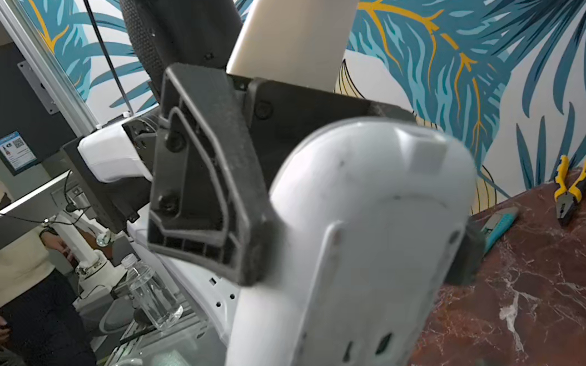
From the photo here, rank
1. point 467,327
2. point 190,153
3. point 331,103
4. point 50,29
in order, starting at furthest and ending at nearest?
point 50,29, point 467,327, point 331,103, point 190,153

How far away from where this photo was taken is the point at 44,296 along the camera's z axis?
1.324m

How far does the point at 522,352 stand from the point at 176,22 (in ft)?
1.537

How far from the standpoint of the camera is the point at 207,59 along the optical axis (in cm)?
20.9

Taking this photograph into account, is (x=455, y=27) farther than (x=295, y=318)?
Yes

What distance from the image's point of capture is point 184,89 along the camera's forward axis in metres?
0.113

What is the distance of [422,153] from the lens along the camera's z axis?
7.9cm

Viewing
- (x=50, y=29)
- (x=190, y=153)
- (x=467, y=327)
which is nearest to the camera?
(x=190, y=153)

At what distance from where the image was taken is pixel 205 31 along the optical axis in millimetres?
205

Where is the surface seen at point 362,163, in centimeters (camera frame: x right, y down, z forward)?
(1.4, -0.4, 7.6)

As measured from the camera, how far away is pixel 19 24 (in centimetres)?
65.5

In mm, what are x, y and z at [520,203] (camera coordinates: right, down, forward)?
(391, 32, 629)

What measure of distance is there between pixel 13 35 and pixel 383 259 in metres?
0.810

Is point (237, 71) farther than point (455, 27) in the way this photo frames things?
No

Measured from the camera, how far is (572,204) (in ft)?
1.779

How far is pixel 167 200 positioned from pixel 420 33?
61.2 cm

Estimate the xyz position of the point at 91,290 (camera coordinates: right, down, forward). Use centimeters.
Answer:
(-66.9, 33.2, 128.4)

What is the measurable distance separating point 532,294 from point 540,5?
44.2cm

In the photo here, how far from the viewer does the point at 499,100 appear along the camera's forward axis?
2.161 feet

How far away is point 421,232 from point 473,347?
45.8 centimetres

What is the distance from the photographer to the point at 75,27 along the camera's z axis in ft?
2.174
